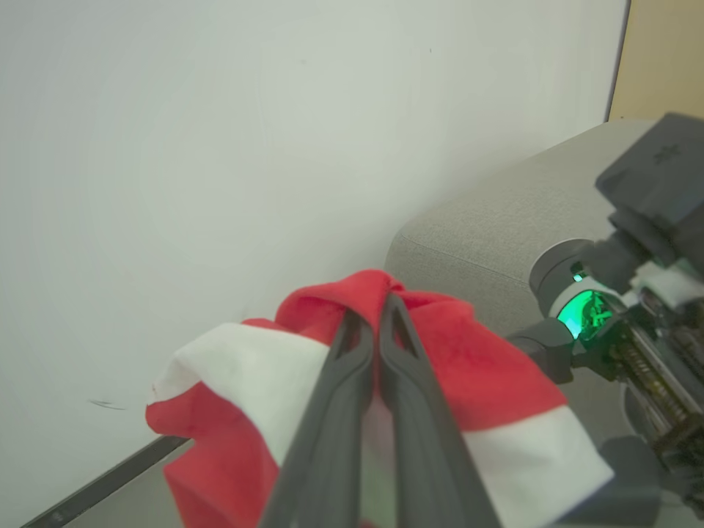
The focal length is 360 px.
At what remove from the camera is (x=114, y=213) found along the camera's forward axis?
530mm

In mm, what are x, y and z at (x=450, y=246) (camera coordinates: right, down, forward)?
(154, -27, 548)

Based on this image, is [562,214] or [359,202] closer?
[562,214]

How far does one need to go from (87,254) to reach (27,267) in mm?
69

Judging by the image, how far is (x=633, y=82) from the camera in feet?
4.32

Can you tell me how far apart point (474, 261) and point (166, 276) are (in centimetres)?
49.2

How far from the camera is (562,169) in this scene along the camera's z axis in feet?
2.20

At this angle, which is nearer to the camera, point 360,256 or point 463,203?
point 463,203

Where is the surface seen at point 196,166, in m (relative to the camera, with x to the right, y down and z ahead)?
(-0.242, -0.153, 0.574)

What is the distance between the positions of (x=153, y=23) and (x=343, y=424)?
1.957 ft

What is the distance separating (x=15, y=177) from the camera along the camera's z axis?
1.468 ft

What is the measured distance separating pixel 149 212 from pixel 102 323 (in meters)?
0.19

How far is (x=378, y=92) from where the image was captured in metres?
0.72

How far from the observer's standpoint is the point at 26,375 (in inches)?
20.82

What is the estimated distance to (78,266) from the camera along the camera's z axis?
20.68 inches

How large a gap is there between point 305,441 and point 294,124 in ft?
2.15

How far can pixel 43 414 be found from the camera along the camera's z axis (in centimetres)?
56.0

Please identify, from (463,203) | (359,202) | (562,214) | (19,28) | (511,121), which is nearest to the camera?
(19,28)

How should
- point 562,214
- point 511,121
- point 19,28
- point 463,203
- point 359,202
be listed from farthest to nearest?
point 511,121 → point 359,202 → point 463,203 → point 562,214 → point 19,28

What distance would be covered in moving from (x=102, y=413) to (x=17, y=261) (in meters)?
0.29

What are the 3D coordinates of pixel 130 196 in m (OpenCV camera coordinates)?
(-0.319, -0.098, 0.534)

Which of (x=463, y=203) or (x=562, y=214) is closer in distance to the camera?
(x=562, y=214)

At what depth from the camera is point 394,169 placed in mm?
836
